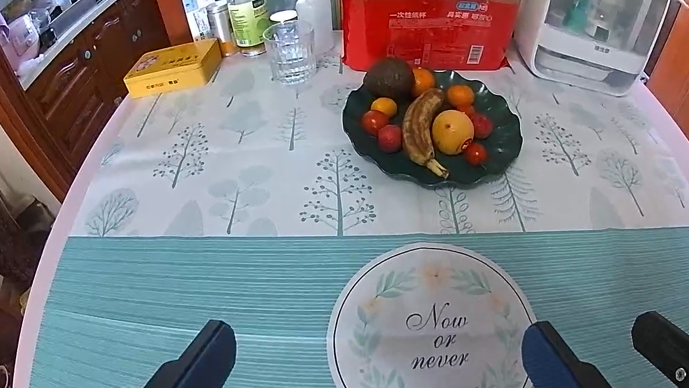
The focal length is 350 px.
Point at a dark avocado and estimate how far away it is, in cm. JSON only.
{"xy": [389, 78], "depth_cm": 45.0}
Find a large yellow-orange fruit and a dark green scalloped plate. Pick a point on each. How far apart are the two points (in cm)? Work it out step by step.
Large yellow-orange fruit: at (452, 132), depth: about 40.2 cm
Dark green scalloped plate: at (502, 158), depth: about 41.8 cm
Difference in the image plane: about 7.4 cm
Depth difference = 41.8 - 40.2 = 1.6 cm
Distance = sqrt(difference in the image plane^2 + depth difference^2) = sqrt(7.4^2 + 1.6^2) = 7.6 cm
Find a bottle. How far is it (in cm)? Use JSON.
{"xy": [247, 7], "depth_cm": 51.1}
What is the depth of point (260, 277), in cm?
34.7
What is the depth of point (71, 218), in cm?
38.5
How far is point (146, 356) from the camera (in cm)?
29.1
